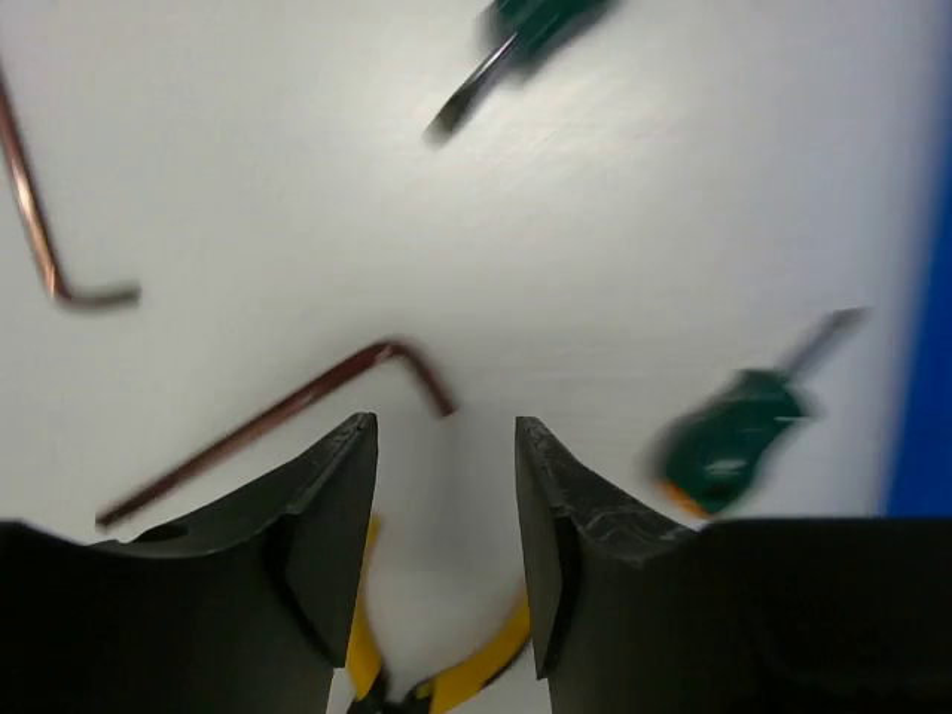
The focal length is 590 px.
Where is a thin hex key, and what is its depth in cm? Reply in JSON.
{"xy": [381, 350], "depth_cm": 22.3}
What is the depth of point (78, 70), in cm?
20.5
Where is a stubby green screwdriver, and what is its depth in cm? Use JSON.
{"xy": [530, 26], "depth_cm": 18.4}
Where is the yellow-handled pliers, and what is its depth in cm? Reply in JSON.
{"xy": [451, 684], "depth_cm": 24.4}
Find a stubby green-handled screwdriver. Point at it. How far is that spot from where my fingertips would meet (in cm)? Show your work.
Where the fingertips would meet: pixel (443, 428), depth ≈ 14.9 cm
Stubby green-handled screwdriver: pixel (711, 449), depth ≈ 20.1 cm
Forward = object depth - fingertip depth = 20.1 - 14.9 = 5.2 cm
Right of the fingertips ≈ 9.1 cm
Down from the fingertips ≈ 1.3 cm
Total distance = √(forward² + right² + down²) = √(5.2² + 9.1² + 1.3²) = 10.6 cm
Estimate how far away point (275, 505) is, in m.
0.087
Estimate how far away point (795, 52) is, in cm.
19.5
